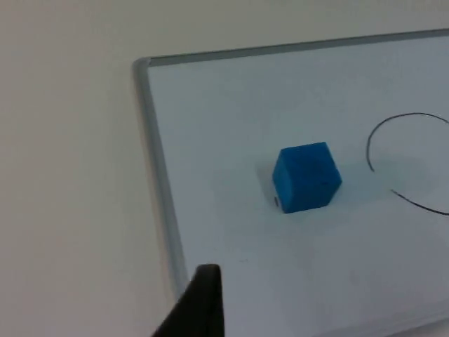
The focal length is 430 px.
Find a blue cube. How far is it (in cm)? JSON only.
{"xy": [306, 175], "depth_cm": 41.2}
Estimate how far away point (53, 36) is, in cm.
56.1
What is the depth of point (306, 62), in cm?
57.8
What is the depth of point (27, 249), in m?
0.396
